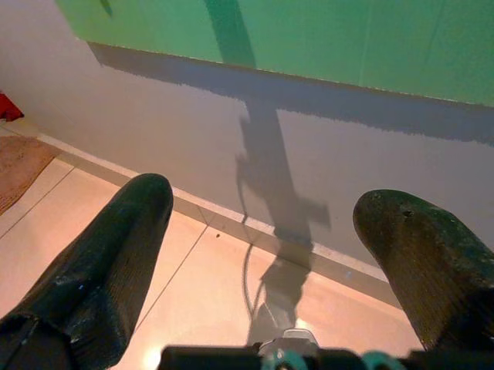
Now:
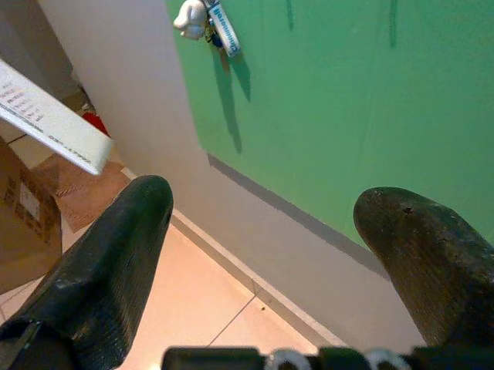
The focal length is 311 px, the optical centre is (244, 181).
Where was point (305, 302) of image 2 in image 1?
[252, 207]
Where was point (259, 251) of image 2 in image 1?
[191, 165]
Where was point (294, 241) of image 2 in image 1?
[210, 122]
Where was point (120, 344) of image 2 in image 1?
on the gripper
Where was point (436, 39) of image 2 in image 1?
out of view
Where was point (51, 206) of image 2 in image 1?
out of view
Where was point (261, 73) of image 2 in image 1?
out of view
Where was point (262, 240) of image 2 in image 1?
[186, 145]
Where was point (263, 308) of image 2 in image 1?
[218, 235]
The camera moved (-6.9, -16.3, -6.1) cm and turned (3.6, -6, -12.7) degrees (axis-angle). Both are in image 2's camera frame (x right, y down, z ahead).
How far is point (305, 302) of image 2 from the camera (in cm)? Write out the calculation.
Match in image 1: (252, 207)
Lens distortion: small
Without the rotation = (252, 207) rotated by (-3.6, 6, 12.7) degrees = (277, 232)
Disparity in y = 232 - 302 = -70 px
Pixels from centre = 232 - 181 = 51 px
Depth = (focal length * move down - pixels from centre * move ahead) / disparity = (311 * (-16.3) - 51 * (-6.1)) / (-70) = (-5069.3 - (-311.1)) / (-70) = -4758.2 / (-70) = 68.0 cm
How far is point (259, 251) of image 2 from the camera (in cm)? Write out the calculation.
Match in image 1: (191, 165)
Lens distortion: small
Without the rotation = (191, 165) rotated by (-3.6, 6, 12.7) degrees = (226, 177)
Disparity in y = 177 - 251 = -74 px
Pixels from centre = 177 - 181 = -4 px
Depth = (focal length * move down - pixels from centre * move ahead) / disparity = (311 * (-16.3) - (-4) * (-6.1)) / (-74) = (-5069.3 - 24.4) / (-74) = -5093.7 / (-74) = 68.8 cm
